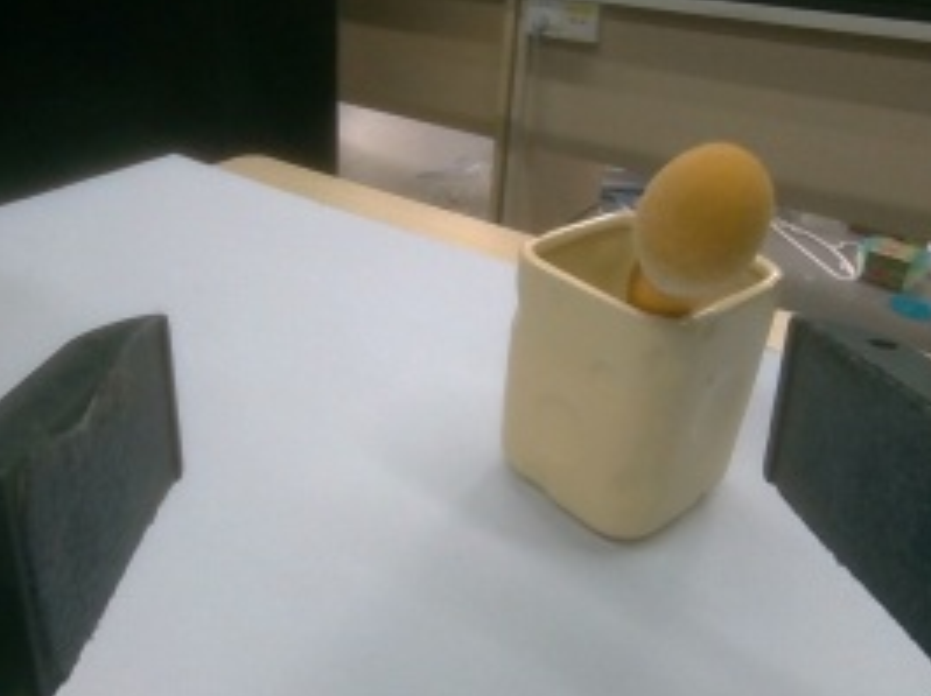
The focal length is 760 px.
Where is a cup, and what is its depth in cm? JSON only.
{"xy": [638, 393], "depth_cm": 27.3}
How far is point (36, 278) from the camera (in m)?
0.508
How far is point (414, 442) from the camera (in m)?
0.367
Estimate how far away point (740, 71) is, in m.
1.486
